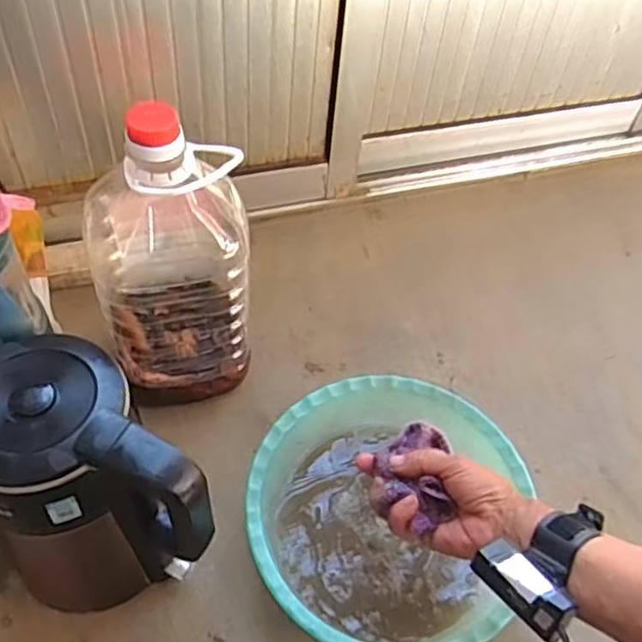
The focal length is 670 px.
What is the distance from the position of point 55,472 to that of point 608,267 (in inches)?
30.85

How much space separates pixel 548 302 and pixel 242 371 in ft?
1.408

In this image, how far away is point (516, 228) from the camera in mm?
998

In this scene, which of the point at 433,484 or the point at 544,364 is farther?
the point at 544,364

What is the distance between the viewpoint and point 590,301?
0.907 metres

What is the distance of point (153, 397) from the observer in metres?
0.774

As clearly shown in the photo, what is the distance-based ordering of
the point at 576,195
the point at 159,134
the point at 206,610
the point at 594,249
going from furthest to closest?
the point at 576,195 > the point at 594,249 > the point at 206,610 > the point at 159,134

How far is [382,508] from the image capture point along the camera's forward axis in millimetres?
573

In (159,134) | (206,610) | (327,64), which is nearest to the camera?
(159,134)

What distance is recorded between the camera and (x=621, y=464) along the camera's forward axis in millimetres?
773

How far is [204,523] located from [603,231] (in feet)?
2.508

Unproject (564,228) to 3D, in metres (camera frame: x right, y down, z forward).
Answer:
(0.365, -0.140, 1.002)

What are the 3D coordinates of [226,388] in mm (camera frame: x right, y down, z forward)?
(-108, 77, 770)

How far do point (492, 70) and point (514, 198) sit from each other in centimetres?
19.8

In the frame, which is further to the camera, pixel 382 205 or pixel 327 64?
pixel 382 205

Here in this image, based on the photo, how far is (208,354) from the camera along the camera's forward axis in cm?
76.4

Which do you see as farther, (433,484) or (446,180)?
(446,180)

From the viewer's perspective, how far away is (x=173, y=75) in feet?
2.564

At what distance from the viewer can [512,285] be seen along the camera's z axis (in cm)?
92.8

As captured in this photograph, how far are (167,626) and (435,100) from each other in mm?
781

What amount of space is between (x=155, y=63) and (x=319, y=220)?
33.5cm

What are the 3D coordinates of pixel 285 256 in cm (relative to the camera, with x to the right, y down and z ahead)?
(-5.0, -9.1, 94.2)

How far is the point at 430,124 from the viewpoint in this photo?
102.5cm
